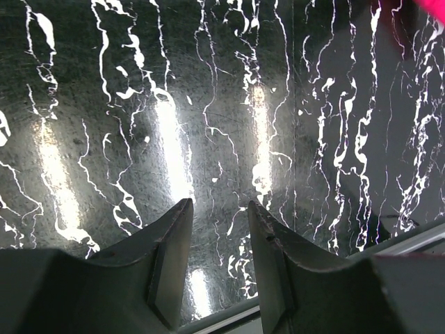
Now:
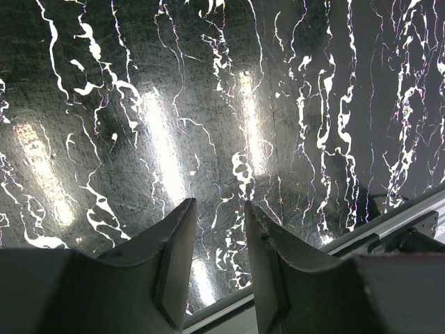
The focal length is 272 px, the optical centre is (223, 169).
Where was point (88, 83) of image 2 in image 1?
[129, 88]
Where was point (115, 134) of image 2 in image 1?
[147, 137]
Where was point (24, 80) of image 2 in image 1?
[74, 81]
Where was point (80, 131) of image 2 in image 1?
[117, 132]
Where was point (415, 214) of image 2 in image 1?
[425, 240]
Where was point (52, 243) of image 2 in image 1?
[79, 235]
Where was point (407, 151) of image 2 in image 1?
[421, 176]
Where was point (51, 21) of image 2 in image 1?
[104, 31]
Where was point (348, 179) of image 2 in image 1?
[361, 199]
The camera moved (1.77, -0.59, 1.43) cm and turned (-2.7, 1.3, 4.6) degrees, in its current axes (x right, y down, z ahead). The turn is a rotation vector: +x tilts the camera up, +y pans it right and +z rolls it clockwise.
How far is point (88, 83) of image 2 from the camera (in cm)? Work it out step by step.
Same point in image 1: (129, 88)
Lens distortion: small
Without the rotation = (129, 88) rotated by (2.7, -1.3, -4.6) degrees = (114, 81)
Disparity in x = 114 − 88 = 26 px
Pixels from centre = 114 − 223 = -109 px
Depth = (focal length × move right − pixels from centre × move ahead) / disparity = (272 × 1.77 − (-109) × 1.43) / 26 = (481.44 − (-155.87)) / 26 = 637.31 / 26 = 24.5 cm
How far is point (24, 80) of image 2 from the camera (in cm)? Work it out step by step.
Same point in image 1: (74, 81)
Lens distortion: small
Without the rotation = (74, 81) rotated by (2.7, -1.3, -4.6) degrees = (56, 78)
Disparity in x = 56 − 24 = 32 px
Pixels from centre = 56 − 223 = -167 px
Depth = (focal length × move right − pixels from centre × move ahead) / disparity = (272 × 1.77 − (-167) × 1.43) / 32 = (481.44 − (-238.81)) / 32 = 720.25 / 32 = 22.5 cm
